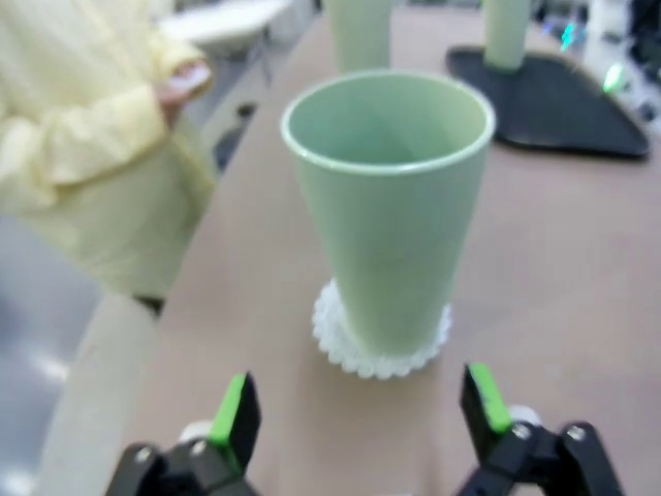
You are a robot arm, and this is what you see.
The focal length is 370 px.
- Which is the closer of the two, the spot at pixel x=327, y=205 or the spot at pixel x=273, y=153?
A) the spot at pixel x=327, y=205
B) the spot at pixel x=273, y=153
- A
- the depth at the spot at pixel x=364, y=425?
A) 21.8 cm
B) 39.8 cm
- A
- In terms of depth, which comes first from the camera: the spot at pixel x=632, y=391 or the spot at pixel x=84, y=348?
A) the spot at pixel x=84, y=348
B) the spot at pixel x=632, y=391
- B
